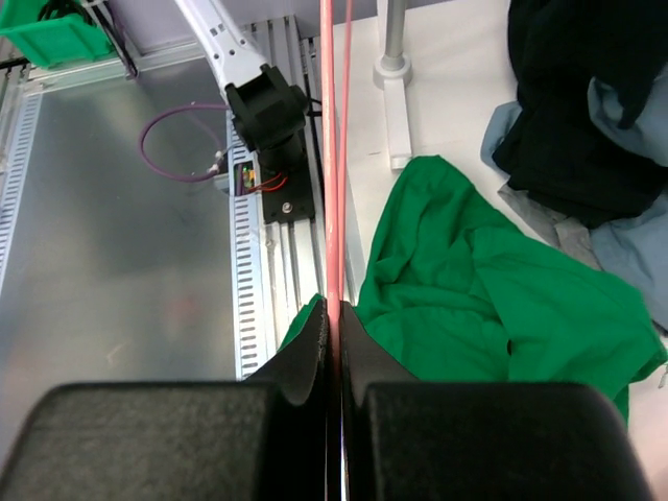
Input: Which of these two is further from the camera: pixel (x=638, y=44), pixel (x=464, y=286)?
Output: Pixel (x=464, y=286).
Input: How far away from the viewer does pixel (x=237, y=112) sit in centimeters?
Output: Roughly 44.9 centimetres.
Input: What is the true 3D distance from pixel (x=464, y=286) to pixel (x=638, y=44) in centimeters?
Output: Roughly 25.3 centimetres.
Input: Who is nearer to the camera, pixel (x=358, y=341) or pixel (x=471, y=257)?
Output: Pixel (x=358, y=341).
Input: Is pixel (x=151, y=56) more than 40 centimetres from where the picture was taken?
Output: Yes.
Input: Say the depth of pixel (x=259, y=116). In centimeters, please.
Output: Roughly 45.3 centimetres.
